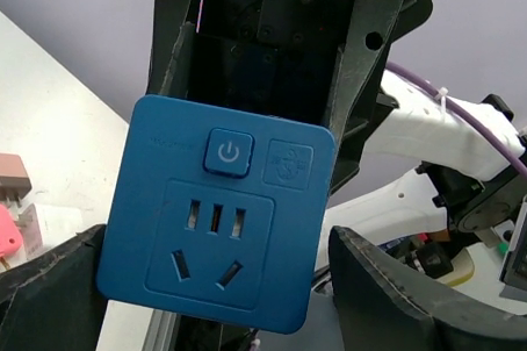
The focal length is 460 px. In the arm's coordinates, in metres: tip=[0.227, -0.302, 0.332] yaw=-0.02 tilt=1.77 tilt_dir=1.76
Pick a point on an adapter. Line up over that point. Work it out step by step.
Adapter: pixel (217, 215)
Going straight down, the gripper lands at: (220, 234)
Offset right in the picture ≈ -0.014 m
Offset up in the picture ≈ -0.014 m (as if seen from straight overhead; perspective puts the point's pixel above the landing spot)
Picture right, in the arm's axes = (cos(yaw), sin(yaw)) = (cos(-0.02), sin(-0.02)) = (1.000, -0.020)
Picture up, in the arm's axes = (-sin(yaw), cos(yaw)) = (0.020, 1.000)
Move = offset right × picture right + offset up × picture up = -0.014 × (1.000, -0.020) + (-0.014) × (0.020, 1.000) = (-0.014, -0.014) m
Goal = tip + move = (0.227, -0.302) + (-0.014, -0.014) = (0.213, -0.316) m
Length of the move = √((-0.014)² + (-0.014)²) = 0.01980 m
Lined up before moving (within 0.02 m)? 0.01980 < 0.02, so yes
